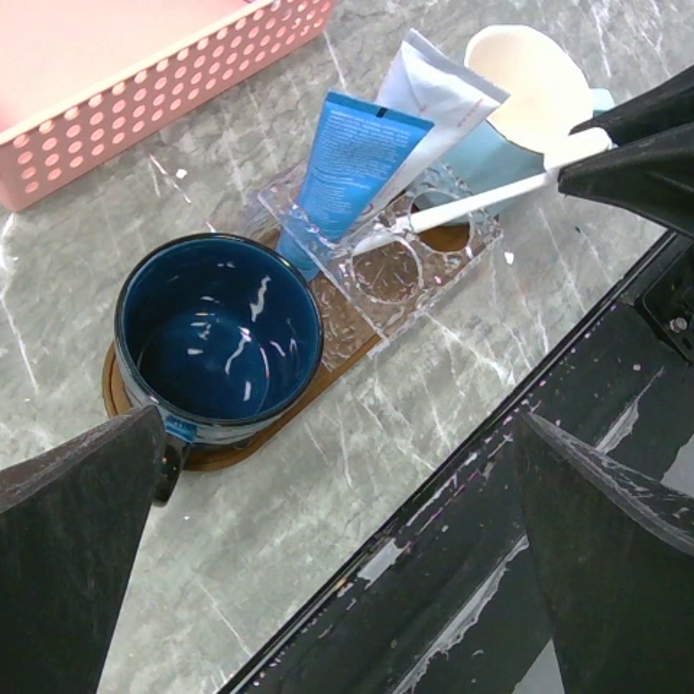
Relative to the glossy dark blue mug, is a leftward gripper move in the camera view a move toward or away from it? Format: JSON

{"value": "toward"}

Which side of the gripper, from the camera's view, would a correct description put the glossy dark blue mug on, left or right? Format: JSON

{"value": "left"}

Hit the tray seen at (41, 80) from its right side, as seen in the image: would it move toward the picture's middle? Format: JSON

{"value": "no"}

